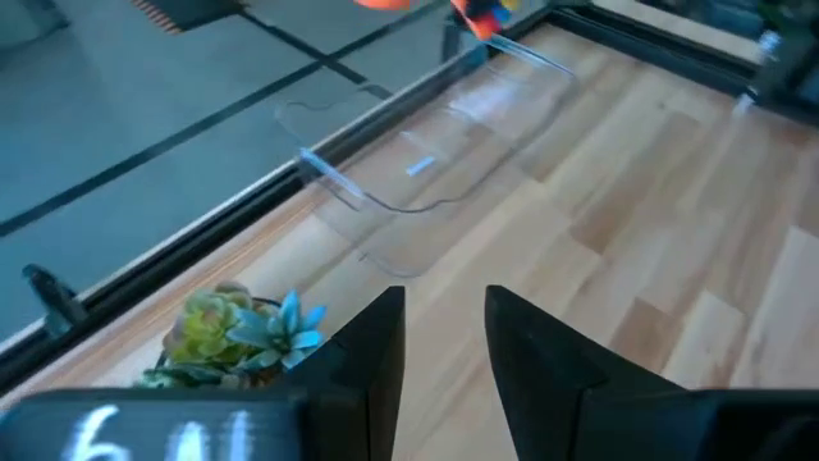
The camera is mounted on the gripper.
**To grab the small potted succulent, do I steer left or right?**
left

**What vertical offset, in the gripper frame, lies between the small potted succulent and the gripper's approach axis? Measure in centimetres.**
down by 7.9 cm

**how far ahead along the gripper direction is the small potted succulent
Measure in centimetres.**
10.1 cm

